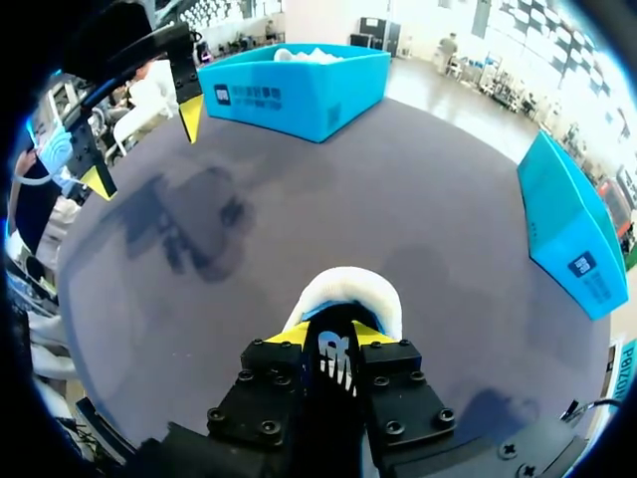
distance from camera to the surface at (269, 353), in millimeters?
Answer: 76 mm or so.
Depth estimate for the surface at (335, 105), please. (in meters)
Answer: Roughly 0.290 m from the viewpoint.
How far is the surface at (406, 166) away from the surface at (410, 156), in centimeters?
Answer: 3.3 cm or so.
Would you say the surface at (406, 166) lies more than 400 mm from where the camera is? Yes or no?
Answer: no
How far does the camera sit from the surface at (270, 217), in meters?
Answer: The surface at (270, 217) sits about 0.246 m away.
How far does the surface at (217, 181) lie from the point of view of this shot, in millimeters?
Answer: That's 277 mm.
